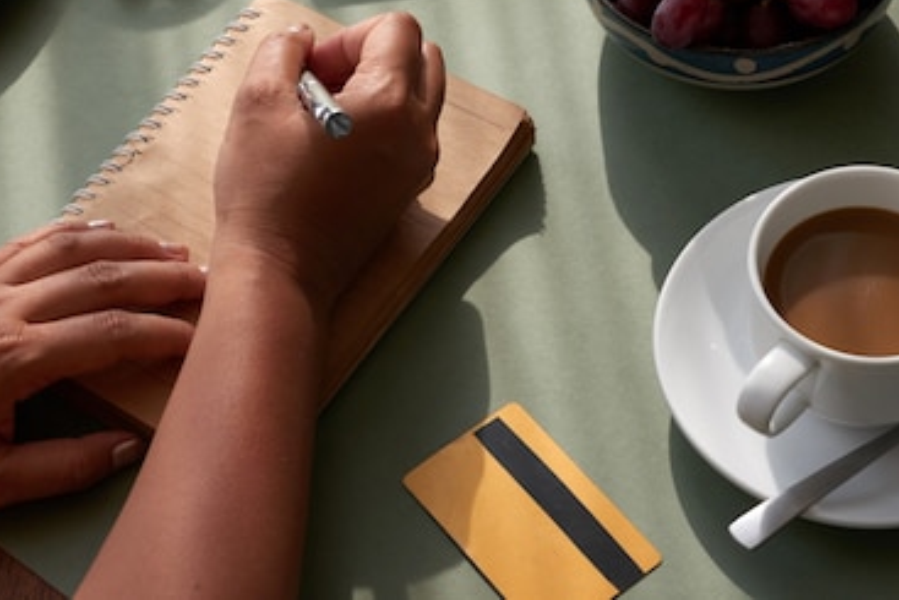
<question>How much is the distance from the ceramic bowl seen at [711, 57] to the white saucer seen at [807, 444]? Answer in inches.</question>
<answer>6.8</answer>
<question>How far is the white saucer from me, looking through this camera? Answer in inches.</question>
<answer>38.7</answer>
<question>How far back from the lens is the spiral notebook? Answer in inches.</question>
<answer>42.7</answer>
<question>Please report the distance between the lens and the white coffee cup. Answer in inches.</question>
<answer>38.3</answer>
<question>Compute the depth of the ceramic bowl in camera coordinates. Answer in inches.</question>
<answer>42.2</answer>
